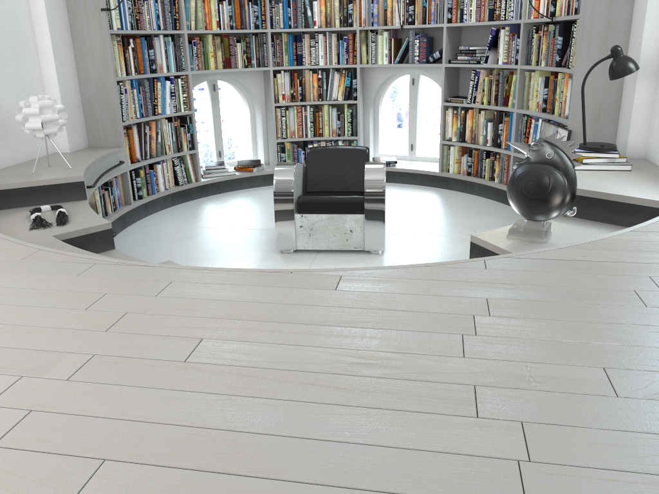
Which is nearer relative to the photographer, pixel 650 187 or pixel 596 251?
pixel 596 251

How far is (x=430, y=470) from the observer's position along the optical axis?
115cm

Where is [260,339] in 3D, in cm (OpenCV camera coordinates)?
(-20, 32, 168)

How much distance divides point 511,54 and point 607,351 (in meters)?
4.15

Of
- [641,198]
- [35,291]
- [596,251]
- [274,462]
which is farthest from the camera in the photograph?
[641,198]

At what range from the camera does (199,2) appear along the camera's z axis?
554 cm

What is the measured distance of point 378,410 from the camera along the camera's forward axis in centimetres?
135

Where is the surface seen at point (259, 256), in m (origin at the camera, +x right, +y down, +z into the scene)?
(-0.52, 0.20, 4.29)

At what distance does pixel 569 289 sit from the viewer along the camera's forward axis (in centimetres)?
196

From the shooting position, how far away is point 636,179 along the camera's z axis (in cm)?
340

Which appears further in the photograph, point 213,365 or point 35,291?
point 35,291

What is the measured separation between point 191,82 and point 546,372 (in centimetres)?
491

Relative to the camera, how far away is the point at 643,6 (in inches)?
148

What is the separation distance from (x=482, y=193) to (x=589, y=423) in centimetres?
461

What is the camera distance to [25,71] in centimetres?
442

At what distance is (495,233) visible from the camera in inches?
121

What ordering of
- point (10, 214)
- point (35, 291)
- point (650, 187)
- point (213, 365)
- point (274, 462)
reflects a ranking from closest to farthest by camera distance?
point (274, 462)
point (213, 365)
point (35, 291)
point (650, 187)
point (10, 214)

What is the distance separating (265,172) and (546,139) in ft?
13.0

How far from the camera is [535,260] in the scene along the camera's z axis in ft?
7.27

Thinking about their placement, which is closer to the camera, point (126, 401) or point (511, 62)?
point (126, 401)

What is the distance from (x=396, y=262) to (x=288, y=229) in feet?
2.75

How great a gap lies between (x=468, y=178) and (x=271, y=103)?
2.23 meters

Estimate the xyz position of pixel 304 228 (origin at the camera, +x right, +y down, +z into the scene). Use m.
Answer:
(-0.19, -0.01, 4.25)
